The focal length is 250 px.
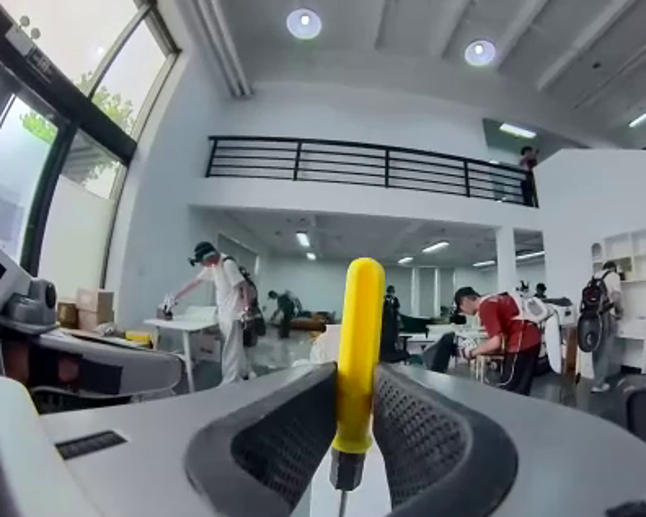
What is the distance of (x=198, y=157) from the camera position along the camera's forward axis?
12.094 feet

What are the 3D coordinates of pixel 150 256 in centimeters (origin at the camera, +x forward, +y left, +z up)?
(294.8, 223.2, 0.5)

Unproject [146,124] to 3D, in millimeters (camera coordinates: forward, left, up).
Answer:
(2676, 2348, 1679)

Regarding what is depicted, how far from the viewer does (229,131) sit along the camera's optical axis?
4000 millimetres

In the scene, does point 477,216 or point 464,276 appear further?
point 464,276

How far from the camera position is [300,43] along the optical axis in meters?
3.913

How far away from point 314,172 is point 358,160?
752 millimetres

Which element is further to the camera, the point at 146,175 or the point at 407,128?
the point at 407,128

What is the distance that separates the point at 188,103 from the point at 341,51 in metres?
3.065

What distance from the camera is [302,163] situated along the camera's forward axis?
3.891 m

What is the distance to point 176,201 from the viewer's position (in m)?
3.355

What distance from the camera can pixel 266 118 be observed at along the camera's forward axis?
13.142 ft

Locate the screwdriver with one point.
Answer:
(359, 353)

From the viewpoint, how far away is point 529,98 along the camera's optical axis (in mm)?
3714

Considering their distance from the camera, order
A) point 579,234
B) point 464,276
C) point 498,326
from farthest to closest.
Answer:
point 464,276 > point 579,234 > point 498,326

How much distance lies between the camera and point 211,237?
4.468 meters

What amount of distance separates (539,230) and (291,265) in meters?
6.174

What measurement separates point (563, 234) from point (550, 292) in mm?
1014
